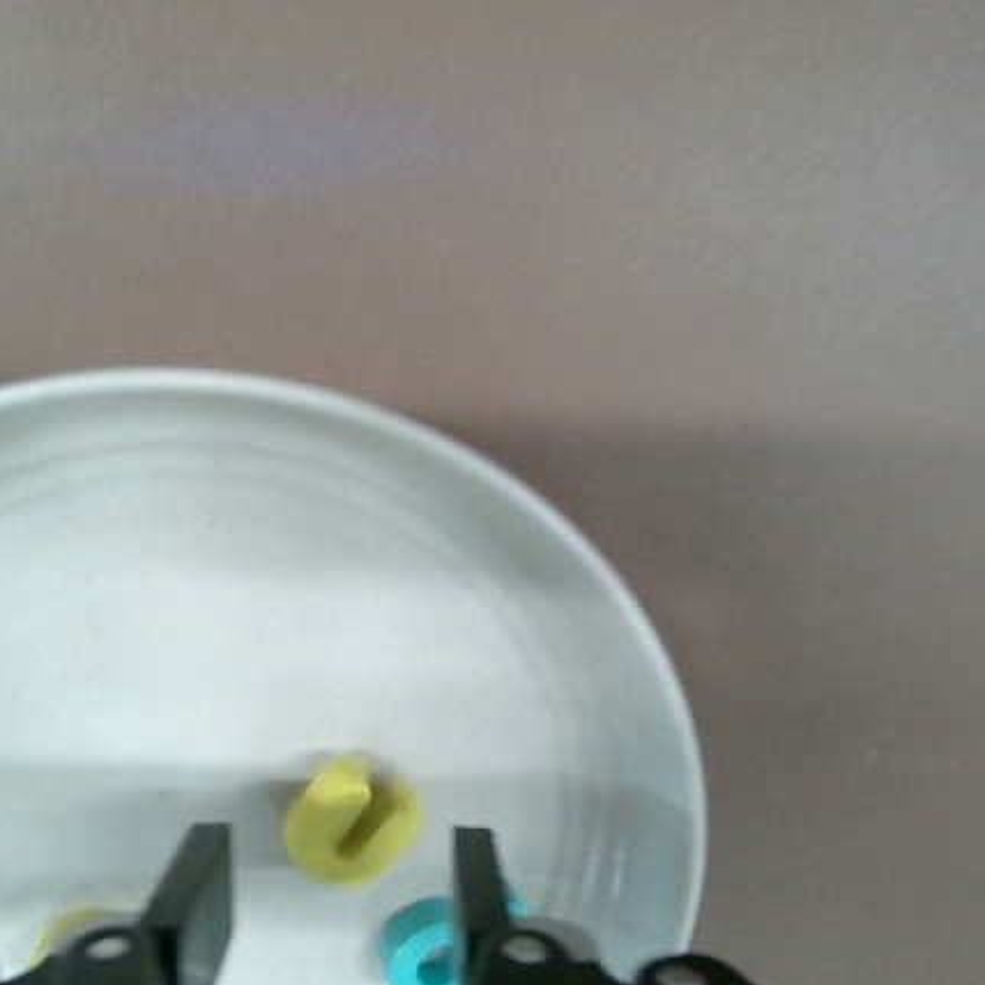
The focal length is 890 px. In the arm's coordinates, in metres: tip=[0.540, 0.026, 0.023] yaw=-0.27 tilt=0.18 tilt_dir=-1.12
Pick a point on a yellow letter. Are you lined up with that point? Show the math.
Yellow letter: pixel (350, 822)
Where the gripper would land: (339, 832)
Offset right in the picture ≈ 0.003 m
Offset up in the picture ≈ 0.001 m
Picture right, in the arm's axes = (cos(yaw), sin(yaw)) = (cos(-0.27), sin(-0.27)) = (0.964, -0.267)
Picture up, in the arm's axes = (-sin(yaw), cos(yaw)) = (0.267, 0.964)
Move = offset right · picture right + offset up · picture up = 0.003 · (0.964, -0.267) + 0.001 · (0.267, 0.964) = (0.003, 0.000) m
Goal = tip + move = (0.540, 0.026) + (0.003, 0.000) = (0.543, 0.026) m
Distance to move = √(0.003² + 0.000²) = 0.003 m
Lined up (within 0.02 m)? 0.003 < 0.02, so yes
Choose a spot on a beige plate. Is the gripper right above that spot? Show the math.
Beige plate: pixel (629, 668)
Where the gripper would land: (339, 832)
Offset right in the picture ≈ 0.056 m
Offset up in the picture ≈ 0.035 m
Picture right, in the arm's axes = (cos(yaw), sin(yaw)) = (cos(-0.27), sin(-0.27)) = (0.964, -0.267)
Picture up, in the arm's axes = (-sin(yaw), cos(yaw)) = (0.267, 0.964)
Move = offset right · picture right + offset up · picture up = 0.056 · (0.964, -0.267) + 0.035 · (0.267, 0.964) = (0.063, 0.019) m
Goal = tip + move = (0.540, 0.026) + (0.063, 0.019) = (0.603, 0.045) m
Distance to move = √(0.063² + 0.019²) = 0.066 m
Lined up (within 0.02 m)? 0.066 ≥ 0.02, so no
